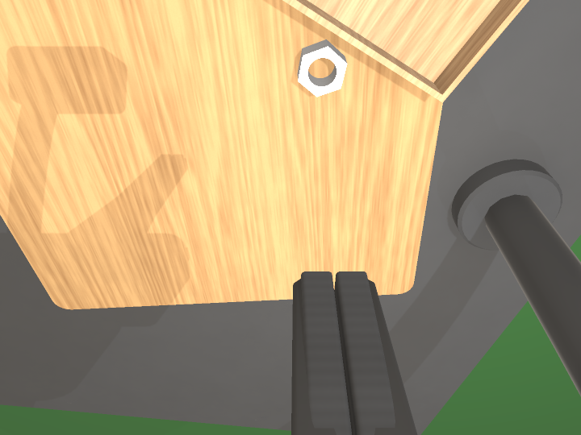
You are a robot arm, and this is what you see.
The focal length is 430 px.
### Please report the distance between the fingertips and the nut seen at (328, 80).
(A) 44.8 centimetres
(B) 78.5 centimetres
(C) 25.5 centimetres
C

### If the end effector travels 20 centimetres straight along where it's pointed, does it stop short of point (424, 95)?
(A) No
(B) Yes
B

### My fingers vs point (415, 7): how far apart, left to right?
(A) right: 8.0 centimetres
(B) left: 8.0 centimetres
A

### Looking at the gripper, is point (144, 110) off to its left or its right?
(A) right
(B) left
B

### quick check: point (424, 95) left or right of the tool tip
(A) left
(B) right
B

